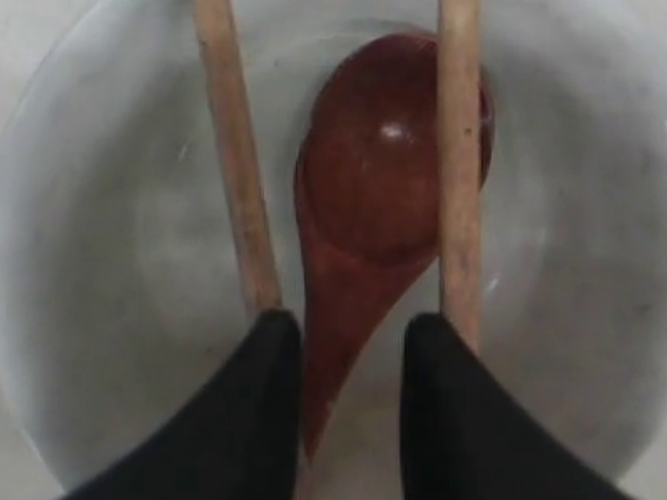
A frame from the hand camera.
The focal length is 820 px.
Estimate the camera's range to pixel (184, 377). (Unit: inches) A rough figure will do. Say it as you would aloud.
seven inches
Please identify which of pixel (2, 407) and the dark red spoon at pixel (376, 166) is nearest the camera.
the dark red spoon at pixel (376, 166)
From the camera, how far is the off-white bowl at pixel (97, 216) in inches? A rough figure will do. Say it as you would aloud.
six inches
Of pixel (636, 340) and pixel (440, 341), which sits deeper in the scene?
pixel (636, 340)
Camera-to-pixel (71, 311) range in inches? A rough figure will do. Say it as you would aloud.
six inches
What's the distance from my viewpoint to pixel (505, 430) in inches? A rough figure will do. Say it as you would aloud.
three inches
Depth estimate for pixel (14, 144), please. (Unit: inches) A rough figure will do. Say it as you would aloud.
five inches
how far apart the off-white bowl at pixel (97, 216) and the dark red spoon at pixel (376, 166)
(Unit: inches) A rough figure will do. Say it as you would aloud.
two inches
